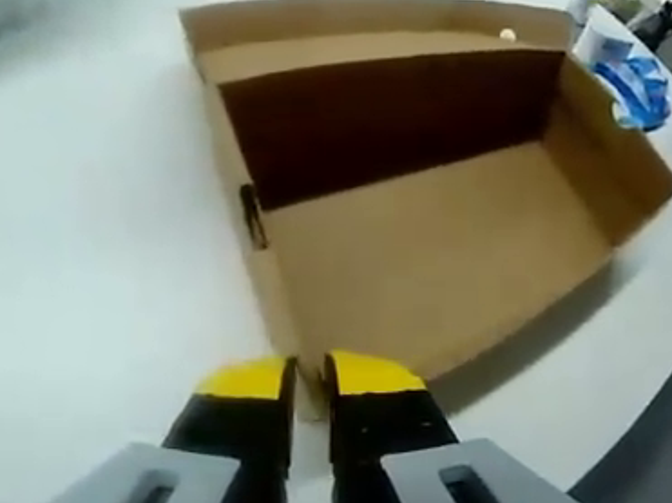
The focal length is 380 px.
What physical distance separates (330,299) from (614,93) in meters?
0.42

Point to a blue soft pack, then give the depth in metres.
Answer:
(631, 84), 0.352 metres

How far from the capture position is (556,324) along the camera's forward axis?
0.772 ft

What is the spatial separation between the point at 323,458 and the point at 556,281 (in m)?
0.20

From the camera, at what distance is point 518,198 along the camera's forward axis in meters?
0.28

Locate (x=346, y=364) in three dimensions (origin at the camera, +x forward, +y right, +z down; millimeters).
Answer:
(107, 3, 33)

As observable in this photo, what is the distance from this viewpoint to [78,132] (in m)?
0.24

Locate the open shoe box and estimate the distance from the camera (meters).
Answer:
(442,225), 0.253 meters

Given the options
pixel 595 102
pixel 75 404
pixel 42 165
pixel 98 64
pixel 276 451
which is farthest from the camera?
pixel 98 64

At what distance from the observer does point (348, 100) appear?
0.679 ft

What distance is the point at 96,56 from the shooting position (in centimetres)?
28.0

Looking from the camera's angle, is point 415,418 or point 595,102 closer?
point 415,418

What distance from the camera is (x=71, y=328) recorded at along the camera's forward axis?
18.2 centimetres

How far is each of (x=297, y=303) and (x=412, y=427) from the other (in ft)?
0.47

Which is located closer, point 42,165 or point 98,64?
point 42,165

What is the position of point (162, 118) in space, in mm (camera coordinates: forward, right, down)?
(258, -133, -98)

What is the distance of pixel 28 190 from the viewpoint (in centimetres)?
21.0

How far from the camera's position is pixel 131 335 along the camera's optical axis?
189 mm

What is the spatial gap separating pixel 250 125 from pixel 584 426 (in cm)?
29.1
